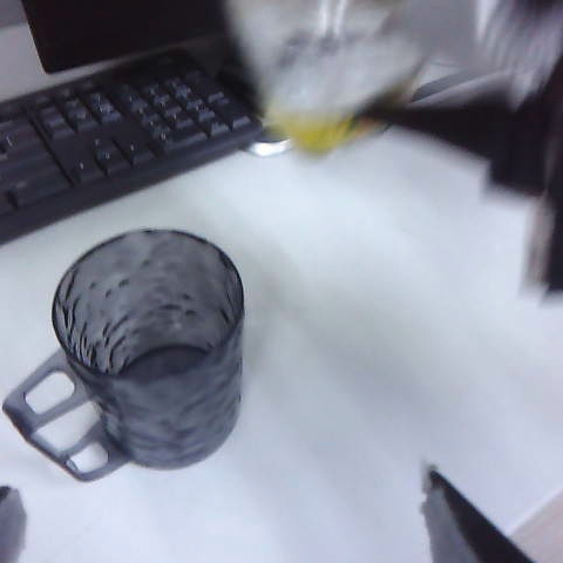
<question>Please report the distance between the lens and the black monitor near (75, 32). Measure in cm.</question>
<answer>34.5cm</answer>
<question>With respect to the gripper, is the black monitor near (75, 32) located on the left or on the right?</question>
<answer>left</answer>
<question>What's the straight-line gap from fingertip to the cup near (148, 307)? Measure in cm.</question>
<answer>19.9cm</answer>
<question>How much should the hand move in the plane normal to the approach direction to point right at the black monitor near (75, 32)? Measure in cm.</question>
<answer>left by 12.0cm and up by 5.3cm</answer>
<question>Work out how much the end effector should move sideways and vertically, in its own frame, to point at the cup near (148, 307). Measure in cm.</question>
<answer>left by 5.8cm and down by 7.0cm</answer>
